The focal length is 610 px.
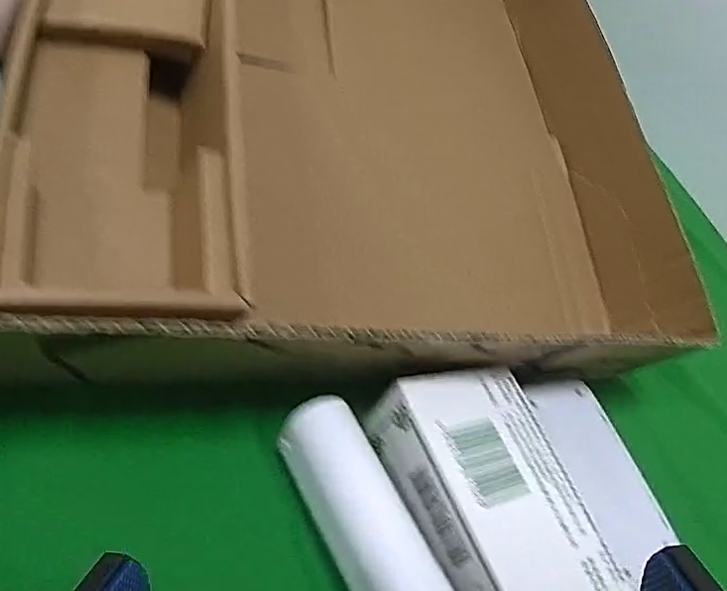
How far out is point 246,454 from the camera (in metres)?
0.203

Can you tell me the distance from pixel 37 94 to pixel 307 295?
0.440 ft

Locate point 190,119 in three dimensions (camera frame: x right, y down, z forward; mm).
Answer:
(-67, -70, 224)

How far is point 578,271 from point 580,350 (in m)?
0.127

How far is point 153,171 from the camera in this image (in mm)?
227

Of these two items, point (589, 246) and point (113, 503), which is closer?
point (113, 503)

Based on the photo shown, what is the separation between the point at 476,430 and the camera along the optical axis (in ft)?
0.674

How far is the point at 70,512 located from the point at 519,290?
24.1cm

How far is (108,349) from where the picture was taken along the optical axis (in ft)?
0.506

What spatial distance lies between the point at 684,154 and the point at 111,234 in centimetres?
77.2

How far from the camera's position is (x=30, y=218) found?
171mm

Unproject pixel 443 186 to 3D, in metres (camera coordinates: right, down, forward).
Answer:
(0.042, -0.058, 0.318)

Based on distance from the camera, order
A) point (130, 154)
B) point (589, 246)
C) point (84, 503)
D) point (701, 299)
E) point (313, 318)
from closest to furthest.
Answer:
point (84, 503), point (130, 154), point (313, 318), point (701, 299), point (589, 246)

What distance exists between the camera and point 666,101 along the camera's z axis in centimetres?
76.0

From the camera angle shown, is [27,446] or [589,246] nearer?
[27,446]

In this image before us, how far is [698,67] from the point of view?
2.335 ft

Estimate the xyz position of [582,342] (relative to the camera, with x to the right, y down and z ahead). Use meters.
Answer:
(0.085, 0.017, 0.225)

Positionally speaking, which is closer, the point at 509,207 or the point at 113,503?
the point at 113,503

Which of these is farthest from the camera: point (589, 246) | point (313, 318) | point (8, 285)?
point (589, 246)

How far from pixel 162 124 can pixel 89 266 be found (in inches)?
3.37

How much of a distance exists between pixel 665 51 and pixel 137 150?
82.2cm

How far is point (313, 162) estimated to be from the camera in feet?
0.916

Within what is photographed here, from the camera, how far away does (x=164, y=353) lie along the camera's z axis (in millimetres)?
163
